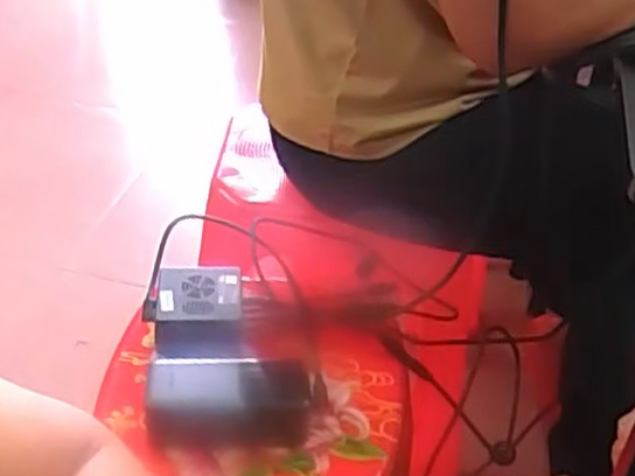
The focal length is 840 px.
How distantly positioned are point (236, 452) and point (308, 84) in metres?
0.411

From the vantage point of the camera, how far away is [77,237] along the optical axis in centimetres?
201.8

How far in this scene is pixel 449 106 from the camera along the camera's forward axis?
0.864 meters

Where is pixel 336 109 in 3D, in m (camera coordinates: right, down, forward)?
(0.020, -0.131, 0.849)

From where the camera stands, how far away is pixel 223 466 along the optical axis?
67.4 cm

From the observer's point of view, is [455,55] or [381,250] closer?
[455,55]

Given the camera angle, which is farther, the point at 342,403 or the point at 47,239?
the point at 47,239

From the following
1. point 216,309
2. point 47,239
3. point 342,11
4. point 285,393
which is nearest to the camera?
point 285,393

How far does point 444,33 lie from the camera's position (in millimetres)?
779

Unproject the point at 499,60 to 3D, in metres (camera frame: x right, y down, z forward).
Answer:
(0.175, -0.172, 0.809)

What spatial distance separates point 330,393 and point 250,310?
12.1cm

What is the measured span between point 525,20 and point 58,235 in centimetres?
153.8

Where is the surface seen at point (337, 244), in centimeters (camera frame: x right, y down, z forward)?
(2.3, 0.7, 96.1)

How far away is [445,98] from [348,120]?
105 millimetres

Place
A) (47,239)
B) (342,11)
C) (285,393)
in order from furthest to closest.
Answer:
(47,239) → (342,11) → (285,393)

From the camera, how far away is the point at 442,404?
0.771 m

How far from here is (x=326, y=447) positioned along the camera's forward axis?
0.682 meters

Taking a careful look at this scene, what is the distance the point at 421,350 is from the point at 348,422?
11.3 cm

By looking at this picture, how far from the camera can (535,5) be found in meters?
0.720

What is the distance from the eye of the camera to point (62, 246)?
6.634 ft

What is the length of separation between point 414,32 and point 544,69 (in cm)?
13.4

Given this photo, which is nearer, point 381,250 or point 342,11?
point 342,11

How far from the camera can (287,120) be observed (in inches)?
36.37
